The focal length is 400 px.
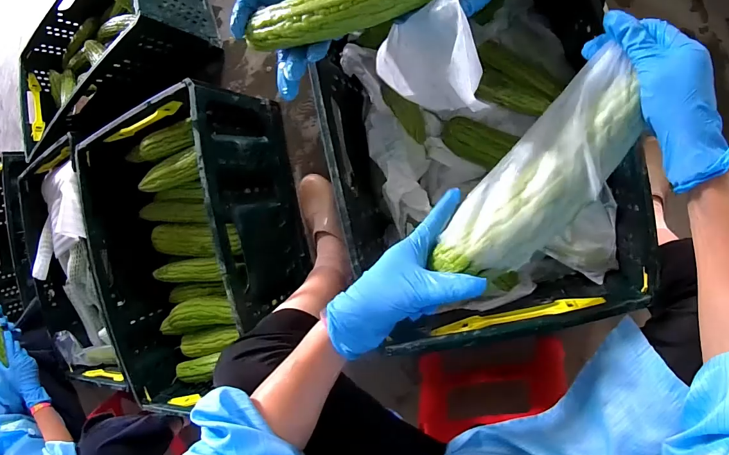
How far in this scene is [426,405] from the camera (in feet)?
2.173

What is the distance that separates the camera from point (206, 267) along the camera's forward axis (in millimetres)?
810

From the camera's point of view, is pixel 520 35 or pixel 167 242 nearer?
pixel 520 35

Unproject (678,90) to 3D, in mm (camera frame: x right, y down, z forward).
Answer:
(206, -92, 190)

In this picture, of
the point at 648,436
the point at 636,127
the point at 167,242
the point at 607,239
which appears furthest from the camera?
the point at 167,242

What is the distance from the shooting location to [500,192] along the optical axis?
0.314 meters

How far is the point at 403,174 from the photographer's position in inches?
23.18

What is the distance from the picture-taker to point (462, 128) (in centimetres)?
60.1

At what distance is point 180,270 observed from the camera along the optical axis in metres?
0.815

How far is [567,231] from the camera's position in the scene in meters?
0.560

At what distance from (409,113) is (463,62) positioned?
1.171 feet

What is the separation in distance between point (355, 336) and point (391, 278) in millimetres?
62

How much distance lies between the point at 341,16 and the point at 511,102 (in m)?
0.401

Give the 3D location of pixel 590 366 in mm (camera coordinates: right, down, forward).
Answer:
(256, 164, 383)

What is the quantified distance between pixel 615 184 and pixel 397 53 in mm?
411

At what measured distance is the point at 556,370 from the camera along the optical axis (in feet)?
2.083

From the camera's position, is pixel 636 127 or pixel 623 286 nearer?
pixel 636 127

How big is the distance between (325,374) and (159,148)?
604 millimetres

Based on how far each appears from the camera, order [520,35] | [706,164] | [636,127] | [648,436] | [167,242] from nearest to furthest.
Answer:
[706,164] < [636,127] < [648,436] < [520,35] < [167,242]

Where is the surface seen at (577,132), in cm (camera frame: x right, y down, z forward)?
(15.6, -7.0, 25.6)

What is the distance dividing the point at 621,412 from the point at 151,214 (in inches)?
37.12

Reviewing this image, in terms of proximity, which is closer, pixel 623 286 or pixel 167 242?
pixel 623 286

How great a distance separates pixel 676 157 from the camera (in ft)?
0.690
